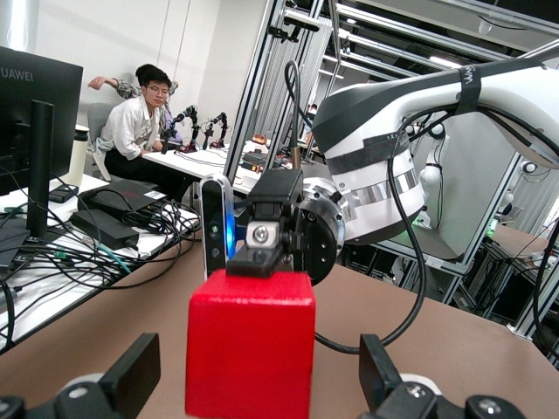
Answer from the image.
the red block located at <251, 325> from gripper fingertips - 1 cm
